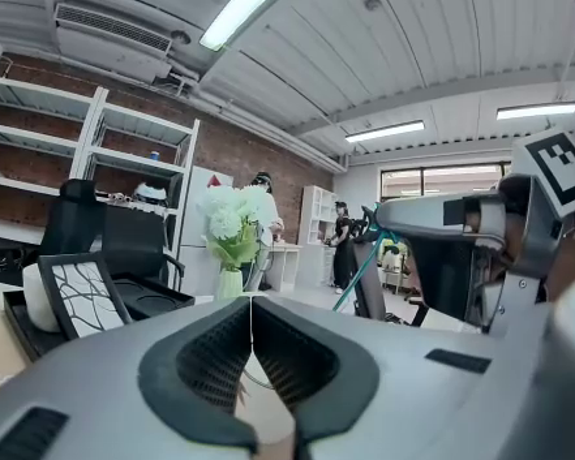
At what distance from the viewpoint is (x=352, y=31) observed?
131.1 cm

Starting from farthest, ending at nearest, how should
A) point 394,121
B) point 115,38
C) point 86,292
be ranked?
point 394,121 > point 115,38 > point 86,292

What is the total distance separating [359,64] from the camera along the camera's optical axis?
1.737 meters

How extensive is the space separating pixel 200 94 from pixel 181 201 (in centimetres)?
139.9

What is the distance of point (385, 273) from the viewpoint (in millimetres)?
3860

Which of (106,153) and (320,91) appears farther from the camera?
(320,91)

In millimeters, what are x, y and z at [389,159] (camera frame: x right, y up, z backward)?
(2201, 1420, -3897)

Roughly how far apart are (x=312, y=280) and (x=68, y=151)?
154.15 inches

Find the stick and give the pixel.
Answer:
(348, 289)

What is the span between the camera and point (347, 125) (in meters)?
3.151

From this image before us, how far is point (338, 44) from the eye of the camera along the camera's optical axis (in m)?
1.489

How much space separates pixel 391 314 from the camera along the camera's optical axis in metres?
2.082

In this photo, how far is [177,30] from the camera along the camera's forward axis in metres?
0.936

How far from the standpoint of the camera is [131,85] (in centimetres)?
149.6

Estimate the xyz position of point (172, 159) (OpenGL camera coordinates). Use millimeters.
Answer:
(-1394, 852, -2037)

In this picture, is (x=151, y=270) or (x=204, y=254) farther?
(x=204, y=254)

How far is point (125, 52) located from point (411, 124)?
11.416 ft

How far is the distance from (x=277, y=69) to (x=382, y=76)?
4.193 feet
